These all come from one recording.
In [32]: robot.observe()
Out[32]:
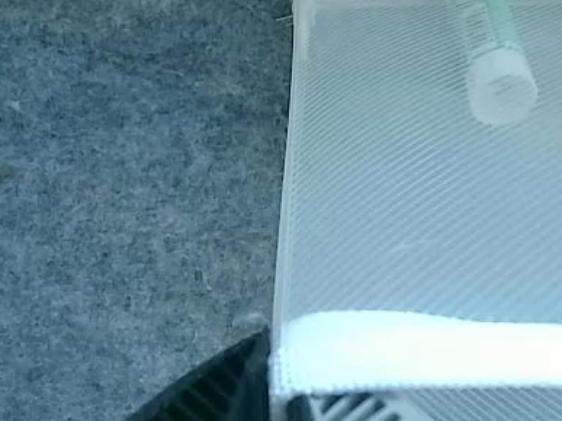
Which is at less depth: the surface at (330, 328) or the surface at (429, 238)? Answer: The surface at (330, 328).
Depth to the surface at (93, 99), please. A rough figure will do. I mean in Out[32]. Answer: 11 inches.
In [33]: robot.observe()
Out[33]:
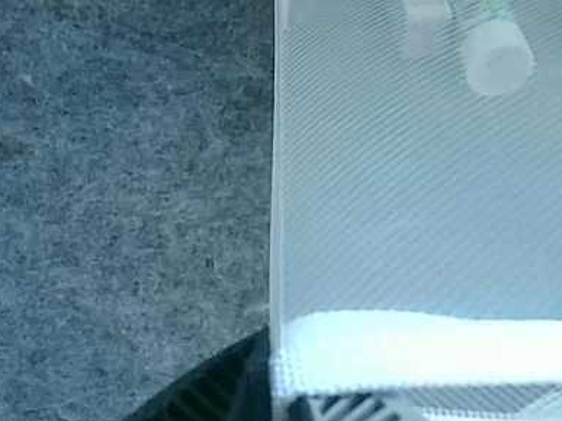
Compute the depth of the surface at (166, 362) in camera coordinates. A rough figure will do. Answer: 10 inches.
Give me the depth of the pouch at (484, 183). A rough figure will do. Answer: 8 inches.
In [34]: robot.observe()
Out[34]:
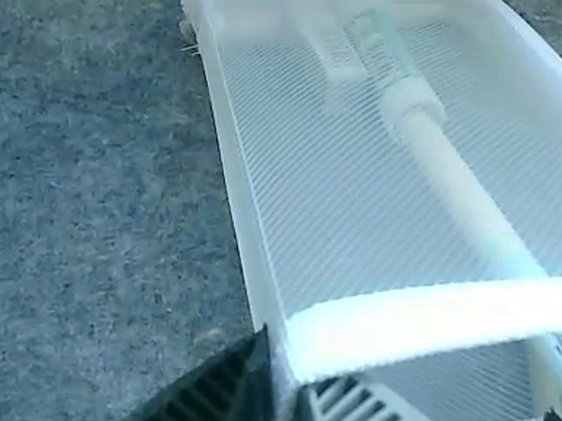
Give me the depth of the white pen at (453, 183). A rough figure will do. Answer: 8 inches.
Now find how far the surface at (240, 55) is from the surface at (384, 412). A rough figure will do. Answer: 7 inches.
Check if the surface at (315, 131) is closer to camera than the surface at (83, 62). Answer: Yes.
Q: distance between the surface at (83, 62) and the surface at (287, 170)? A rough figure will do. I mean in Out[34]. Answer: 5 inches.
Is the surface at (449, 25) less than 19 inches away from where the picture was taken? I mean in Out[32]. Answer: Yes.
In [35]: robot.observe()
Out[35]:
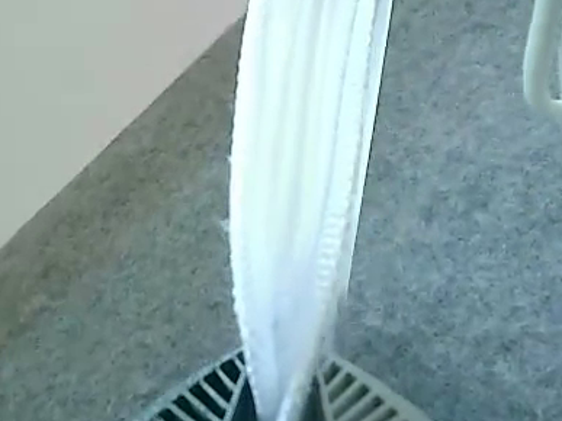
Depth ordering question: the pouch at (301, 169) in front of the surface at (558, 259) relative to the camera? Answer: Yes.
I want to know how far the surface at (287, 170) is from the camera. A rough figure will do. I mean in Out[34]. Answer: 8 inches.
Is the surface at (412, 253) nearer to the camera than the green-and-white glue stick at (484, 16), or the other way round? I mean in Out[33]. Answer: The surface at (412, 253).
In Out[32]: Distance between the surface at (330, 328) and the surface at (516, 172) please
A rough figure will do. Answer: 4 inches.
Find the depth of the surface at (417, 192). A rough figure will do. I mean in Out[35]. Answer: 14 inches.
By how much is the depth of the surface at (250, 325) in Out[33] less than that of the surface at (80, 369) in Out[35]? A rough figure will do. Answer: 5 inches.
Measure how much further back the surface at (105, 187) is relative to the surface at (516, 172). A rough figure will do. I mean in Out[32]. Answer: 3 inches.
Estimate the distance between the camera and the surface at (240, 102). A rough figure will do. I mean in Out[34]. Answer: 9 inches.
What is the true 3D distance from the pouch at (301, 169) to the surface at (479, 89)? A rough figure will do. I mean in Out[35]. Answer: 13 inches.
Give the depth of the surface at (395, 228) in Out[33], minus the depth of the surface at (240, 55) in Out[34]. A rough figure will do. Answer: -3 inches.
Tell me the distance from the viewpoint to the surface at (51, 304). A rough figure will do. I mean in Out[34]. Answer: 11 inches.
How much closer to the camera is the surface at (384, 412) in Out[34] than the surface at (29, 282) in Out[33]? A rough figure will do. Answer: 6 inches.
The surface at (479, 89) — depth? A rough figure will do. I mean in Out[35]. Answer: 16 inches.
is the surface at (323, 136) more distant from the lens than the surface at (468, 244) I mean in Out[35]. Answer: No.
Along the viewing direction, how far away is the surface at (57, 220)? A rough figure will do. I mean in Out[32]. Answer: 11 inches.
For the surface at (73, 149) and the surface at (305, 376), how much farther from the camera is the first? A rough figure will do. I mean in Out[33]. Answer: 6 inches.
